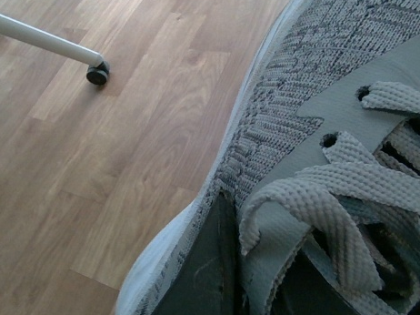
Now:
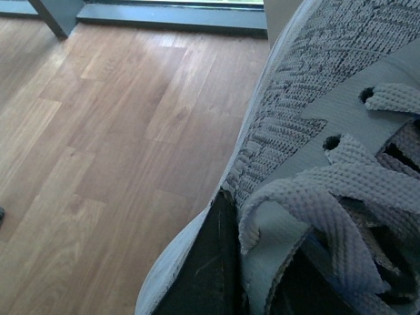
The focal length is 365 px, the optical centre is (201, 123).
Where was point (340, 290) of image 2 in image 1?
on the gripper
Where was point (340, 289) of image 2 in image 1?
on the gripper
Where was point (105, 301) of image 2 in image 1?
out of view
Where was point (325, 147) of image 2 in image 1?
on the gripper
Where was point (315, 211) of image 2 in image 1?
on the gripper
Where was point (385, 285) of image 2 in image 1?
on the gripper
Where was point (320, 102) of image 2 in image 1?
moved
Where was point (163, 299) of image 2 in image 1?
on the gripper
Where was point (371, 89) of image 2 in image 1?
on the gripper
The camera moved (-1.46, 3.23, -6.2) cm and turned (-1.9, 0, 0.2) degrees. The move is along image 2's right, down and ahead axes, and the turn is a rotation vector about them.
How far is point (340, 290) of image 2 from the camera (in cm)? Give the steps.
In image 1: it moves with the camera, so can't triangulate
Depth by eye ≈ 7.5 cm
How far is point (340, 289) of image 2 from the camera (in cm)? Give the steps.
In image 1: it moves with the camera, so can't triangulate
Depth by eye ≈ 7.5 cm
